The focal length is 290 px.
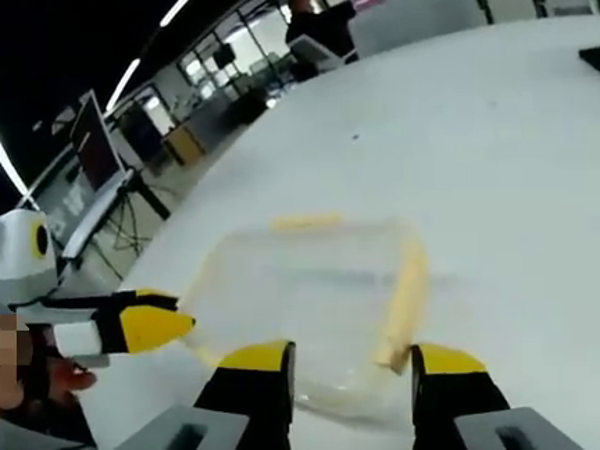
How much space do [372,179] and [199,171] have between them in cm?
427.3

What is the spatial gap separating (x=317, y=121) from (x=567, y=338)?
56.9 centimetres

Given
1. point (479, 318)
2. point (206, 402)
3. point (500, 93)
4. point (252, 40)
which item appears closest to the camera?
point (206, 402)

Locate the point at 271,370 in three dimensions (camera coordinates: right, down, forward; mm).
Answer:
(-11, 48, 89)

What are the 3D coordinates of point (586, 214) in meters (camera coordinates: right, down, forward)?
(0.210, -0.006, 0.141)

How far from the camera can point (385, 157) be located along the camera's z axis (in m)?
0.345

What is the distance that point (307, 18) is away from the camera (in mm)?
2037

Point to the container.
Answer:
(300,288)

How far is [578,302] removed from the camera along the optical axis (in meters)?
0.114

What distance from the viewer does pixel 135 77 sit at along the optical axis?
4.830 m

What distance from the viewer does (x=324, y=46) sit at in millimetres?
2057

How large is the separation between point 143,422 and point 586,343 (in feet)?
1.327

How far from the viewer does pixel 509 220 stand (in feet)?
0.612

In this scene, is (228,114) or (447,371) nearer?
(447,371)

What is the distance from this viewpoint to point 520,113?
0.259 metres

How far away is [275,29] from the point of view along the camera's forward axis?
178.94 inches

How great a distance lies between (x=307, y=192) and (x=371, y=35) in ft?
2.601

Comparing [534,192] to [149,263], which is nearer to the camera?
[534,192]
